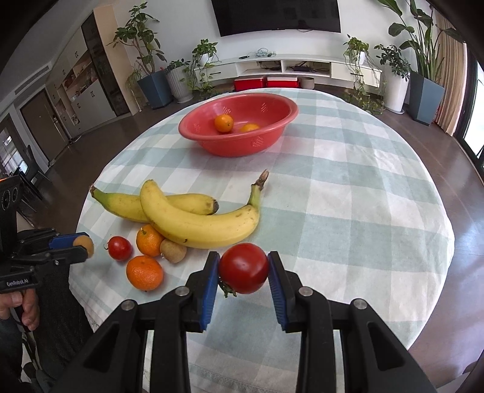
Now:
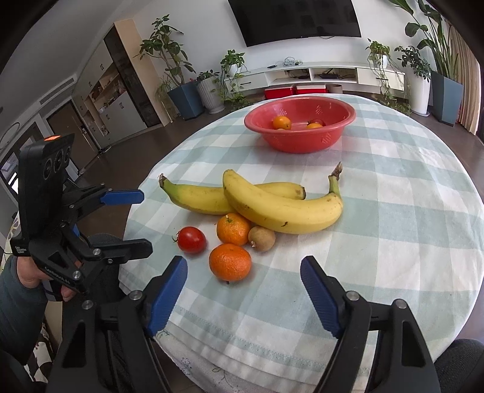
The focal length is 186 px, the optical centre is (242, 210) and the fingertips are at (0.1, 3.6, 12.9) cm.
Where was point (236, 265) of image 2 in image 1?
[144, 278]
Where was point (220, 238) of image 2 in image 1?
[138, 248]
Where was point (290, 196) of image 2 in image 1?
[198, 210]
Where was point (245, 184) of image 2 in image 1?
[155, 198]
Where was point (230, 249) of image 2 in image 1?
[141, 262]
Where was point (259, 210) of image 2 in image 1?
[162, 226]
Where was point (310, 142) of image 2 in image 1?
[241, 146]
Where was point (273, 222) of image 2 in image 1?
[175, 238]
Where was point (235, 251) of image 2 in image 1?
[145, 264]
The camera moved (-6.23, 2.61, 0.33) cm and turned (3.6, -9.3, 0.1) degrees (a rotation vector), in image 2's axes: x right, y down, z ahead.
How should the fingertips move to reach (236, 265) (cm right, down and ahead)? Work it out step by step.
In image 1: (144, 278)
Lens distortion: too large to triangulate
Depth by eye ~ 15.5 cm
Right of the camera ~ -0.6 cm
Down from the camera ~ 4.8 cm
Offset = (right, down, depth) - fingertips = (-0.6, 4.8, 15.5) - (0.1, 3.6, 12.9) = (-0.7, 1.2, 2.6) cm
Would closing now pinch that exact spot? no
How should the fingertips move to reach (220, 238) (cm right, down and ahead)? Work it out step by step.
In image 1: (138, 248)
Lens distortion: too large to triangulate
Depth by eye ~ 19.3 cm
Right of the camera ~ -2.4 cm
Down from the camera ~ 3.0 cm
Offset = (right, down, depth) - fingertips = (-2.4, 3.0, 19.3) - (0.1, 3.6, 12.9) = (-2.5, -0.6, 6.4) cm
Would closing now pinch that exact spot? no
